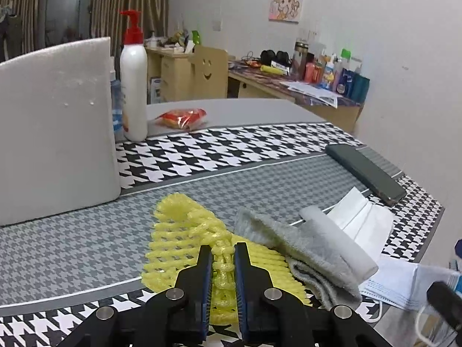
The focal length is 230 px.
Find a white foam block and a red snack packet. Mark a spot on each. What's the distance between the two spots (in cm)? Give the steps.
White foam block: at (52, 147), depth ~ 15.3 cm
Red snack packet: at (176, 118), depth ~ 36.5 cm
Gap in the image plane ~ 10.7 cm
Depth gap = 36.5 - 15.3 = 21.2 cm
Distance = sqrt(gap in the image plane**2 + depth gap**2) = sqrt(10.7**2 + 21.2**2) = 23.7 cm
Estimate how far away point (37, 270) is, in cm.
14.0
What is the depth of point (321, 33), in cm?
101.8
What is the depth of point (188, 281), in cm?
8.3
